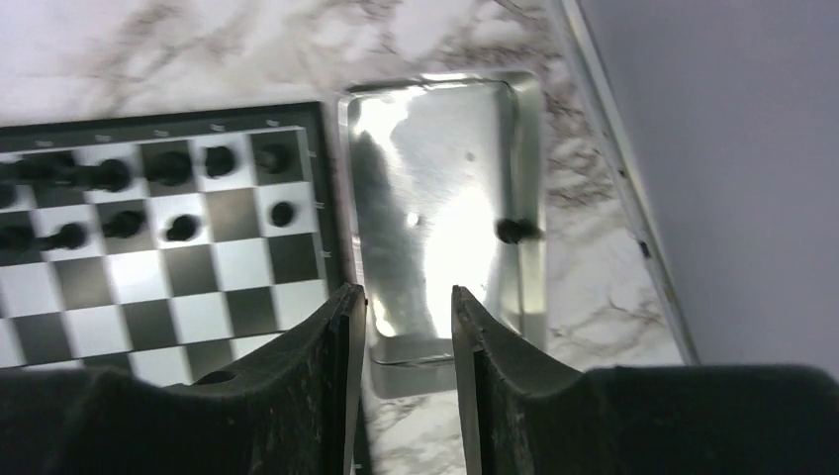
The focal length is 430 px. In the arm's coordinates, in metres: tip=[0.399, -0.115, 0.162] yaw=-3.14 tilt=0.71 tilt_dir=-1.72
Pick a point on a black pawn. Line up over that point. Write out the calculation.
Black pawn: at (182, 230)
Going straight down, the gripper lands at: (387, 231)
Gap right in the image ≈ -0.124 m
Gap up in the image ≈ 0.008 m
Image right, in the arm's axes = (cos(yaw), sin(yaw)) = (cos(-3.14), sin(-3.14)) = (-1.000, -0.002)
Image up, in the arm's axes = (-sin(yaw), cos(yaw)) = (0.002, -1.000)
Move = gap right × image right + gap up × image up = -0.124 × (-1.000, -0.002) + 0.008 × (0.002, -1.000) = (0.124, -0.008) m
Target = tip + move = (0.399, -0.115) + (0.124, -0.008) = (0.523, -0.123) m
Distance to move = √(0.124² + (-0.008)²) = 0.124 m
Lined up already (within 0.02 m)? 0.124 ≥ 0.02, so no
